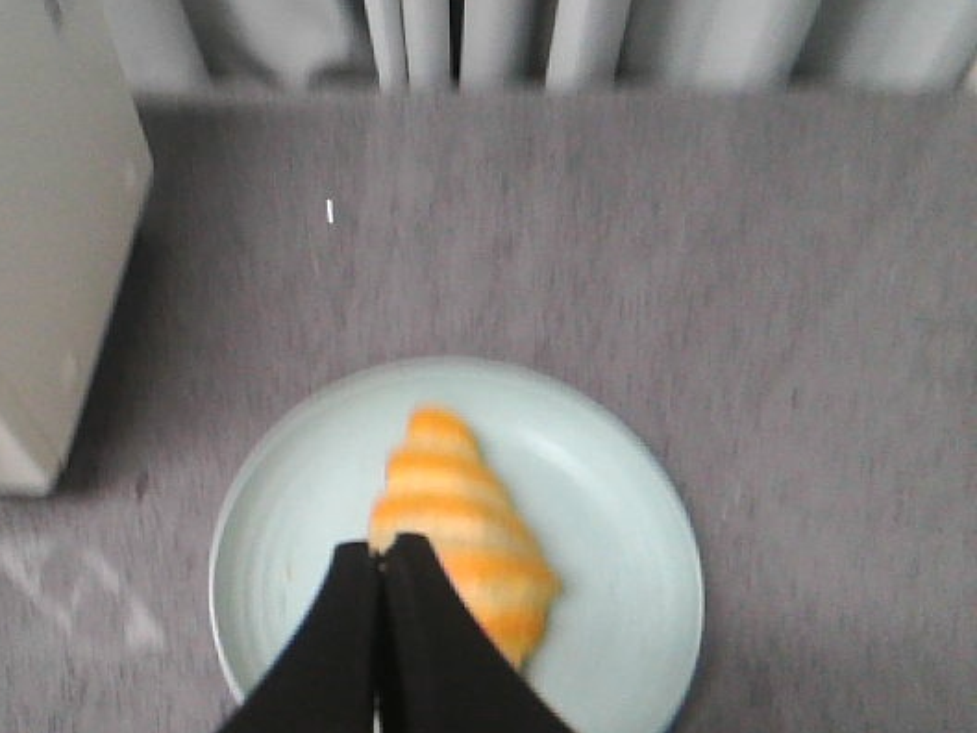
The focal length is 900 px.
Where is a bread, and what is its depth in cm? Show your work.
Pixel: (445, 495)
Edge pixels: (389, 459), (553, 597)
Apparent size = sqrt((553 - 389)**2 + (597 - 459)**2) = 214 px
Actual size ~ 9.0 cm
Depth = focal length * actual size / apparent size = 900 * 9.0 / 214 = 37.9 cm
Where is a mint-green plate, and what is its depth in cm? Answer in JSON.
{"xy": [613, 665], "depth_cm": 37.6}
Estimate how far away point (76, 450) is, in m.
0.441
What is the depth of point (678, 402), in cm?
44.6
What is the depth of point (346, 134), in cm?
56.2
